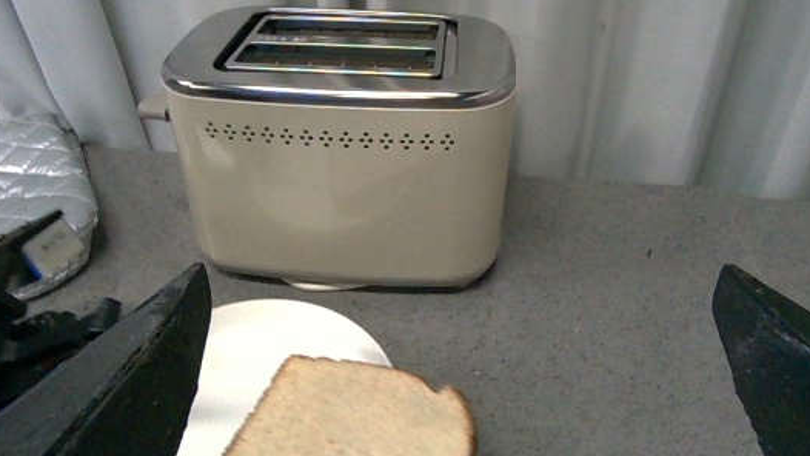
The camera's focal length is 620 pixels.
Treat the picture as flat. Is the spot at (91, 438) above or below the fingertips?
Below
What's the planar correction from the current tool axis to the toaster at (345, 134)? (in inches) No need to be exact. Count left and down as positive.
2, 5
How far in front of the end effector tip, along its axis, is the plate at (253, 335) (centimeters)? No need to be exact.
24
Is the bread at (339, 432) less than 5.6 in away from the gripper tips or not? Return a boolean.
False
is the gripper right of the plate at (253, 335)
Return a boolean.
True
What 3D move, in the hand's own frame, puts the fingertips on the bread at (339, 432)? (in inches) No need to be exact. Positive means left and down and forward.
2, 10, 6
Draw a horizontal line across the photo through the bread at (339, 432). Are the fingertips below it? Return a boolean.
False
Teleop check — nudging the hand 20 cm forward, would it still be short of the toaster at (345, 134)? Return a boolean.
True
